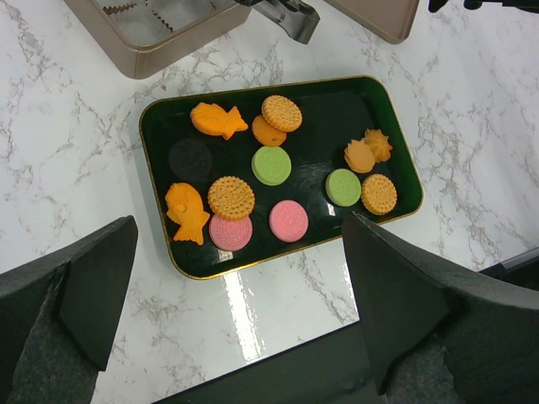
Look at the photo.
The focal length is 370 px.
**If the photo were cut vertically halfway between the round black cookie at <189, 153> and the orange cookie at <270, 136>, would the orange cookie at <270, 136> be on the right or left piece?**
right

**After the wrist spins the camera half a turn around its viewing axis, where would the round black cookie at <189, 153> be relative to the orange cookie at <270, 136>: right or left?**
right

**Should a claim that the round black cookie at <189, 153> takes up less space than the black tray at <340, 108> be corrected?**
no

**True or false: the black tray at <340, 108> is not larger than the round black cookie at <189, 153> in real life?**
false

